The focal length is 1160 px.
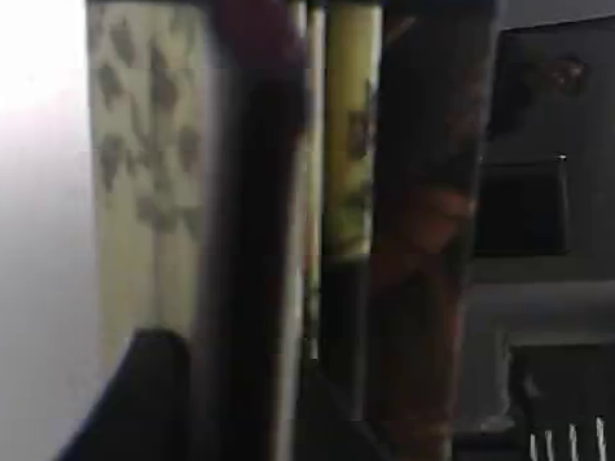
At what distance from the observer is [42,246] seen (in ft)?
1.329

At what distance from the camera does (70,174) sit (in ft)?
1.439

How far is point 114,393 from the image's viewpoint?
0.101 m

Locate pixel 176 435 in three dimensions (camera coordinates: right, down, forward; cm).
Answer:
(-1.0, 1.6, 9.4)

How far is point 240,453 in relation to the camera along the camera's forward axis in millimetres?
88

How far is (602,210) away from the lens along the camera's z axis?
5998 millimetres

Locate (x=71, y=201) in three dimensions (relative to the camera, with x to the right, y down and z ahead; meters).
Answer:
(-0.090, -0.011, 0.442)

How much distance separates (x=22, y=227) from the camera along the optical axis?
0.384 m

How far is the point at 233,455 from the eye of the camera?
0.291 ft

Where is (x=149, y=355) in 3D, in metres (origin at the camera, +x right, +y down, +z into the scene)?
(-0.015, 0.012, 0.110)

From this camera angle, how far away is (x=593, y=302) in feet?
19.856

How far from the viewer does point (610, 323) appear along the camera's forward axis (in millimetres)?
6038
